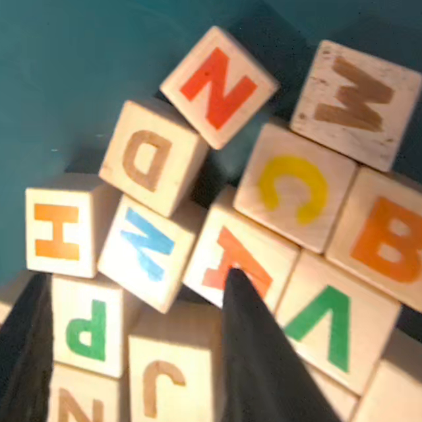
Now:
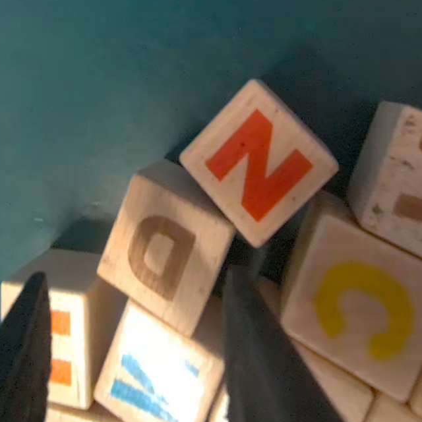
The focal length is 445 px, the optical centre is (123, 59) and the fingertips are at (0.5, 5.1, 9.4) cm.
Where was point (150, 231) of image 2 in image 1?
[138, 141]
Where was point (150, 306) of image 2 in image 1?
[139, 197]
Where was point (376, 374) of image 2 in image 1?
[301, 234]
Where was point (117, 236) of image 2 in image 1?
[114, 147]
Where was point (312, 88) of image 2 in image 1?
[267, 35]
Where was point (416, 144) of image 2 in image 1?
[330, 67]
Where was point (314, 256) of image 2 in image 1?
[258, 153]
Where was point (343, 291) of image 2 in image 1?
[278, 177]
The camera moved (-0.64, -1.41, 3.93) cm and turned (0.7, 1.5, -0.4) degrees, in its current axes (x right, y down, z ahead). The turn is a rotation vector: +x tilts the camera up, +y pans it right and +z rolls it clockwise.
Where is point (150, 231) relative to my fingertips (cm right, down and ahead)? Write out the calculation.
In image 1: (138, 141)
Lens distortion: small
Corrected for the turn = (138, 141) rotated by (-0.7, -1.5, 0.4) degrees = (126, 147)
Disparity in y = 147 − 231 = -84 px
Pixels from centre = 147 − 59 = 88 px
Depth = (focal length × move down − pixels from centre × move ahead) ÷ disparity = (445 × (-1.41) − 88 × 3.93) ÷ (-84) = (-627.45 − 345.84) ÷ (-84) = -973.29 ÷ (-84) = 11.6 cm
Right of the camera ≈ 0.7 cm
Down from the camera ≈ 4.2 cm
Offset = (right, down, depth) − fingertips = (0.7, 4.2, 11.6) − (0.5, 5.1, 9.4) = (0.2, -0.9, 2.2) cm
Between the fingers? no
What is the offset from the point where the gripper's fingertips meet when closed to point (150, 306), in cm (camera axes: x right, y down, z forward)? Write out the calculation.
In image 1: (139, 197)
Lens distortion: small
Corrected for the turn = (139, 197) rotated by (-0.7, -1.5, 0.4) degrees = (126, 203)
Disparity in y = 203 − 306 = -103 px
Pixels from centre = 203 − 59 = 144 px
Depth = (focal length × move down − pixels from centre × move ahead) ÷ disparity = (445 × (-1.41) − 144 × 3.93) ÷ (-103) = (-627.45 − 565.92) ÷ (-103) = -1193.37 ÷ (-103) = 11.6 cm
Right of the camera ≈ 0.7 cm
Down from the camera ≈ 6.0 cm
Offset = (right, down, depth) − fingertips = (0.7, 6.0, 11.6) − (0.5, 5.1, 9.4) = (0.2, 0.9, 2.2) cm
Between the fingers? no
